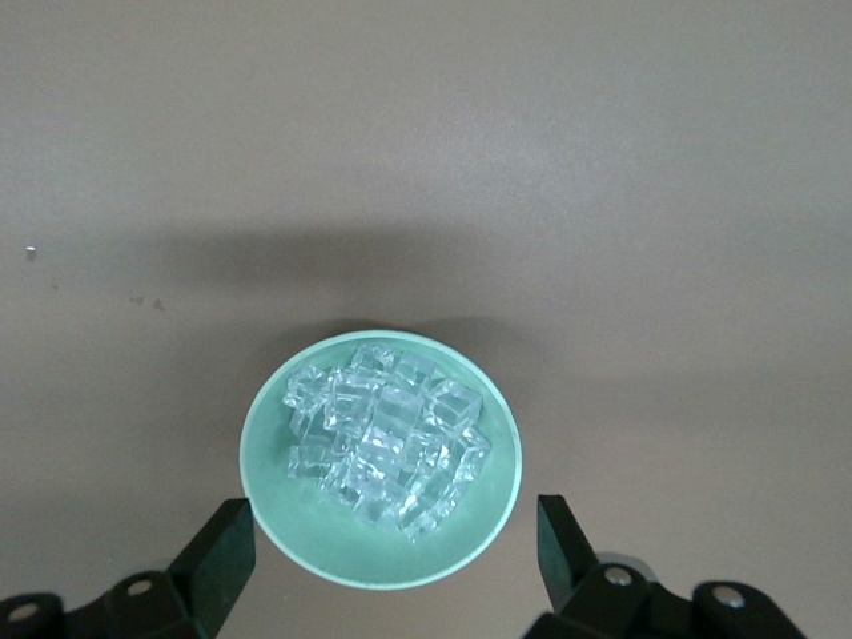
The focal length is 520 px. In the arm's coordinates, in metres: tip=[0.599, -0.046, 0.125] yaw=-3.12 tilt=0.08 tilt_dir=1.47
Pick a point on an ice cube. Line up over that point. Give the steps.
Ice cube: at (413, 372)
Spot straight below the gripper: (408, 396)
Error right in the picture ≈ 0.003 m
Error up in the picture ≈ 0.014 m
Picture right, in the arm's axes = (cos(yaw), sin(yaw)) = (cos(-3.12), sin(-3.12)) = (-1.000, -0.022)
Picture up, in the arm's axes = (-sin(yaw), cos(yaw)) = (0.022, -1.000)
Move = error right × picture right + error up × picture up = 0.003 × (-1.000, -0.022) + 0.014 × (0.022, -1.000) = (-0.003, -0.014) m
New position = tip + move = (0.599, -0.046) + (-0.003, -0.014) = (0.596, -0.060) m
Distance to move = √((-0.003)² + (-0.014)²) = 0.014 m
Lined up before the move (within 0.02 m)? 0.014 < 0.02, so yes
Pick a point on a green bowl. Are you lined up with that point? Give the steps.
Green bowl: at (317, 531)
Spot straight below the gripper: (408, 396)
Error right in the picture ≈ -0.051 m
Error up in the picture ≈ -0.075 m
Picture right, in the arm's axes = (cos(yaw), sin(yaw)) = (cos(-3.12), sin(-3.12)) = (-1.000, -0.022)
Picture up, in the arm's axes = (-sin(yaw), cos(yaw)) = (0.022, -1.000)
Move = error right × picture right + error up × picture up = -0.051 × (-1.000, -0.022) + (-0.075) × (0.022, -1.000) = (0.049, 0.076) m
New position = tip + move = (0.599, -0.046) + (0.049, 0.076) = (0.648, 0.030) m
Distance to move = √(0.049² + 0.076²) = 0.090 m
Lined up (within 0.02 m)? 0.090 ≥ 0.02, so no
